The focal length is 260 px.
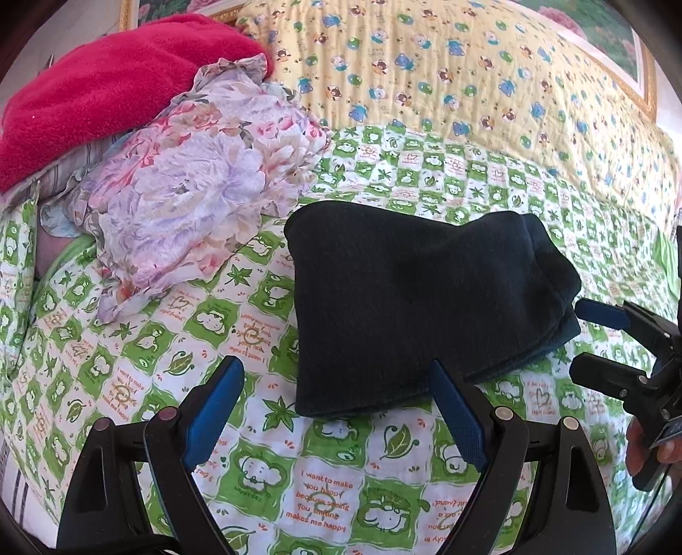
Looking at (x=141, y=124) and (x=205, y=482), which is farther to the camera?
(x=141, y=124)

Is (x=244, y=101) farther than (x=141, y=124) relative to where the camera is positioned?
Yes

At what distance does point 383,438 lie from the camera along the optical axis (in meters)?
0.15

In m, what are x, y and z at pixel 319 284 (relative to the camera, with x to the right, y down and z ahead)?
(-0.011, -0.001, 0.176)

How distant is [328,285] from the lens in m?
0.17

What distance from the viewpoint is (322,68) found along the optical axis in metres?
0.39

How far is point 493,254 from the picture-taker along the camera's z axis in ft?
0.59

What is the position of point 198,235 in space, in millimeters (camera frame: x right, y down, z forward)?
(-163, -61, 280)

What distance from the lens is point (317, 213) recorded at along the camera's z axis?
0.21 meters

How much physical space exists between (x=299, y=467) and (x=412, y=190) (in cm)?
42.0

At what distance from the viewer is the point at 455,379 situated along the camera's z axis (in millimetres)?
89

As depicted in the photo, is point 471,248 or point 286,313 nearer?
point 471,248

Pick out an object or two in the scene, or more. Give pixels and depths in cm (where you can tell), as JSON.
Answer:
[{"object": "green-and-white patterned bed sheet", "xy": [324, 478], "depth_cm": 13.4}, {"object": "red blanket", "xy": [98, 86]}, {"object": "floral cloth", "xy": [192, 184], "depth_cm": 27.6}, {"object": "yellow bear-print quilt", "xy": [469, 77]}]

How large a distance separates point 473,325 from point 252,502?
18.5 centimetres

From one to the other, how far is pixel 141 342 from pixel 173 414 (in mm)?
175

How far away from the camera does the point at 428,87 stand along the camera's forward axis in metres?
0.39

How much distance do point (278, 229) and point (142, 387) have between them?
23.2cm

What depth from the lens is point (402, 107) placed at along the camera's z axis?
0.44 m
